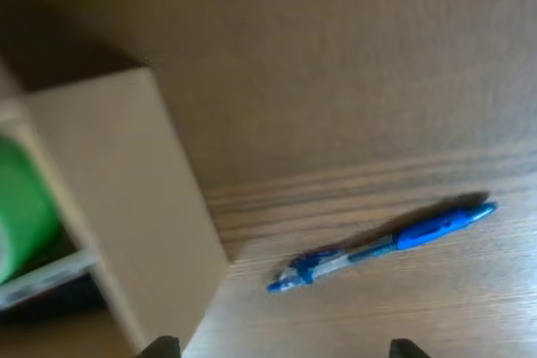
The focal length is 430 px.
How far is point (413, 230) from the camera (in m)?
0.240
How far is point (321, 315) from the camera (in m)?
0.287
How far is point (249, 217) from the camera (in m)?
0.267
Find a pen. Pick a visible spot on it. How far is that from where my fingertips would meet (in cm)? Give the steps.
Where the fingertips would meet: at (284, 357), depth ≈ 9.5 cm
Pen: at (325, 261), depth ≈ 26.2 cm
Forward = object depth - fingertip depth = 26.2 - 9.5 = 16.7 cm
Right of the fingertips ≈ 2.5 cm
Down from the fingertips ≈ 0.2 cm
Distance = √(forward² + right² + down²) = √(16.7² + 2.5² + 0.2²) = 16.9 cm
